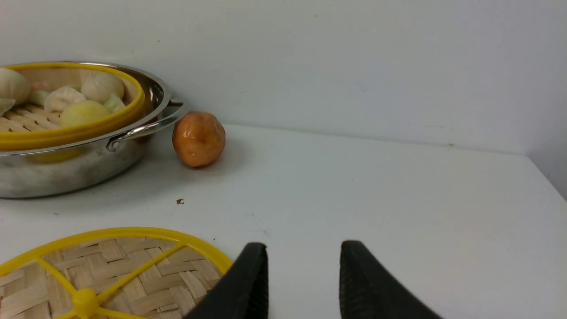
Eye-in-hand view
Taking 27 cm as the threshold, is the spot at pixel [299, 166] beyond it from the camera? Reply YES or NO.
YES.
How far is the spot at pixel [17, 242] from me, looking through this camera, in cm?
36.4 cm.
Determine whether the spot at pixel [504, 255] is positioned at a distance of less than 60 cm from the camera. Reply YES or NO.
YES.
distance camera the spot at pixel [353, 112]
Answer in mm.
596 mm.
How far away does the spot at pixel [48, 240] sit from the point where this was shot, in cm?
36.9 cm.
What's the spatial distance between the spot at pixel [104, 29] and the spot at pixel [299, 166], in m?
0.354 m.
